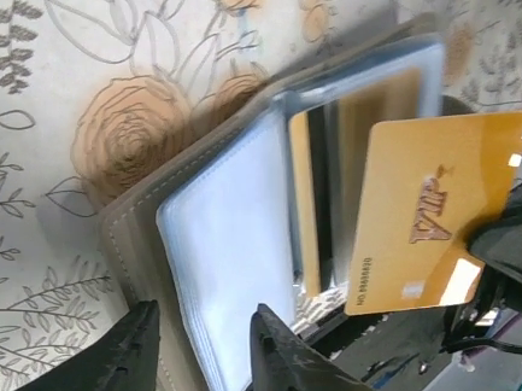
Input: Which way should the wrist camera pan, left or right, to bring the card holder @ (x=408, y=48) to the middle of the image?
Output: Right.
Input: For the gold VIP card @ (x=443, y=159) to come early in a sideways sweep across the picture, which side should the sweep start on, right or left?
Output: Right.
